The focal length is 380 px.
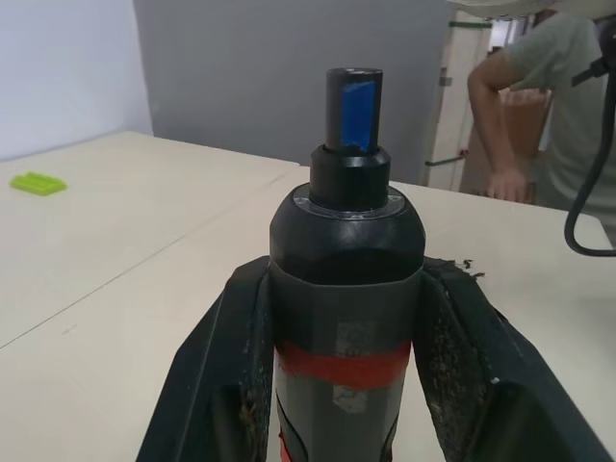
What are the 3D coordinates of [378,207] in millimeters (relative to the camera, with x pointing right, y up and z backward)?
(14, 5, -75)

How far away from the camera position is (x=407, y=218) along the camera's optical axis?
7.5cm

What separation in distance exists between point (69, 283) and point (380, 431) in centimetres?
30.0

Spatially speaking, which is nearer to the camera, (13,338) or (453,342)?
(453,342)

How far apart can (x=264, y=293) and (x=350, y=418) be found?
3.6 cm

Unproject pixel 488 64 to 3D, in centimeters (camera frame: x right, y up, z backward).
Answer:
(40.0, 37.9, -83.9)

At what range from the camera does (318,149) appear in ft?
0.247

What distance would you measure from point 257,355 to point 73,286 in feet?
0.984

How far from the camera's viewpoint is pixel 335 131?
71mm

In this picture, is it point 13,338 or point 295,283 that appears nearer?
point 295,283

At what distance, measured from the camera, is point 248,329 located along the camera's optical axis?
0.065 m

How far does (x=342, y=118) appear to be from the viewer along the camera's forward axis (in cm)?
7.0

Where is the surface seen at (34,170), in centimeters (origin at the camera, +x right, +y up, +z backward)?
(-39.2, 9.0, -53.5)

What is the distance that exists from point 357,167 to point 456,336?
0.035 metres

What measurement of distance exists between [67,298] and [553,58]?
930mm

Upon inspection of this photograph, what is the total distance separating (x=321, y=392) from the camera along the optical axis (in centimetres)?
8.3

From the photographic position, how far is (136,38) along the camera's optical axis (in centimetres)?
72.6

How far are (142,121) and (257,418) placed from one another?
0.839 meters

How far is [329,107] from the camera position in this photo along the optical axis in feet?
0.232

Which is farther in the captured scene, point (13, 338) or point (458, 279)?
point (13, 338)

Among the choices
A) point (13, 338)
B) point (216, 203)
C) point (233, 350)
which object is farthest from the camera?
point (216, 203)

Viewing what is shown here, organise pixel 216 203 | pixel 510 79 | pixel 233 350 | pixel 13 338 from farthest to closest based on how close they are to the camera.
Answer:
pixel 510 79 → pixel 216 203 → pixel 13 338 → pixel 233 350

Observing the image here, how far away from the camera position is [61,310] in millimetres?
277
